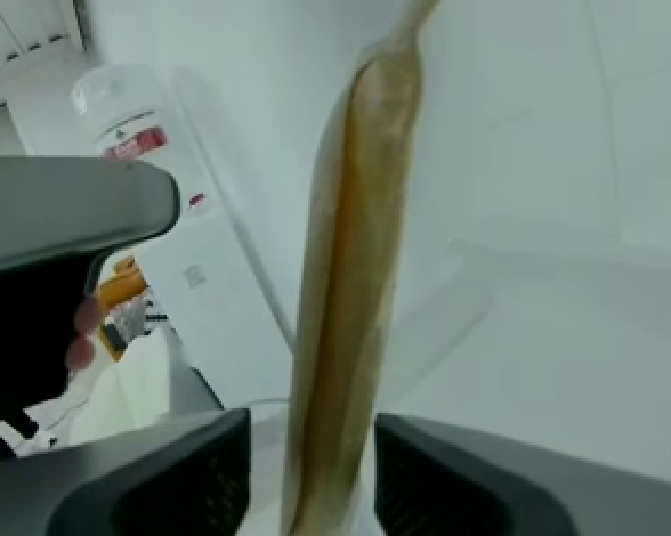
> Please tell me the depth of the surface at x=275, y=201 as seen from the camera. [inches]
26.8 in
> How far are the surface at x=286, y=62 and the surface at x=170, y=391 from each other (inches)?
32.5 in
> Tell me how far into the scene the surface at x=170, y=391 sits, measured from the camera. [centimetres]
83.9 cm
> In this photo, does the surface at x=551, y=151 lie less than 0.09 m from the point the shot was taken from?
nope
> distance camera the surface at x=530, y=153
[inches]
8.9 in
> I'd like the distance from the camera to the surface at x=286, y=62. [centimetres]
41.5 cm
